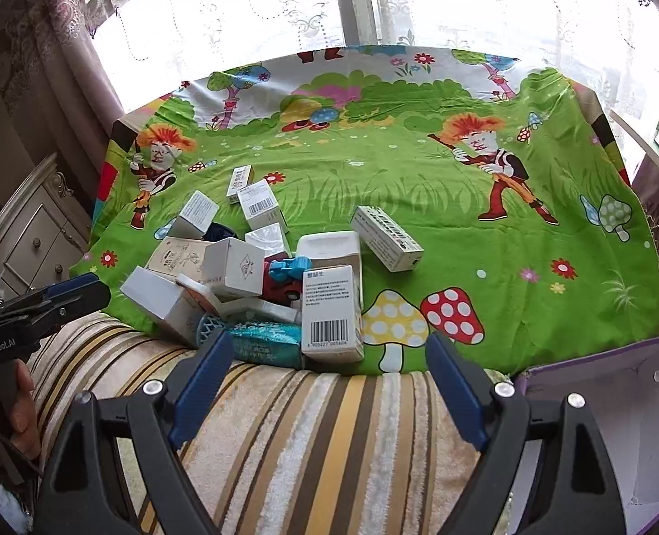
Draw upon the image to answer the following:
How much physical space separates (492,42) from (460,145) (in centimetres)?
34.8

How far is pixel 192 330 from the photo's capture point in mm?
220

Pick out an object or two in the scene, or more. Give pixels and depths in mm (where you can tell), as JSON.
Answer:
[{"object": "barcode box", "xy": [332, 312], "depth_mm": 199}, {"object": "cloth", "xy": [529, 226], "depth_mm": 264}, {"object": "blue toy", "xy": [288, 267], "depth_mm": 231}, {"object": "teal packet", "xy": [264, 342], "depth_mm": 203}, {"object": "purple carton", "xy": [616, 430]}]

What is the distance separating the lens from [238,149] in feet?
1.607

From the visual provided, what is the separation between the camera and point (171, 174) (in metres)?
0.459

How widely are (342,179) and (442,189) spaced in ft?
0.442

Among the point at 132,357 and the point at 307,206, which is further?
the point at 307,206

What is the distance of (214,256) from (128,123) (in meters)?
0.437

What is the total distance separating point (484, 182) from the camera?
31.9cm

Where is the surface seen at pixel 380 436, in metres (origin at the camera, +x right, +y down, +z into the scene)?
(0.026, 0.088, 0.125)

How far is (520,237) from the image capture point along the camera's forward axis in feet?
0.841

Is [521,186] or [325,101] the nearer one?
[521,186]

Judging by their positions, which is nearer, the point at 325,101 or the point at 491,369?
the point at 491,369

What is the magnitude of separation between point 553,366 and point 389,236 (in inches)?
7.45

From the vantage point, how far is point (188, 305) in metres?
0.213

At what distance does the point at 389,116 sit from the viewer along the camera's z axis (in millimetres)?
449

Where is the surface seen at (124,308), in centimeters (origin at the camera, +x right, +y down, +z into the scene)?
(-26.0, 5.5, 28.3)

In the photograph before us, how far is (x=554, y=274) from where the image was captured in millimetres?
219
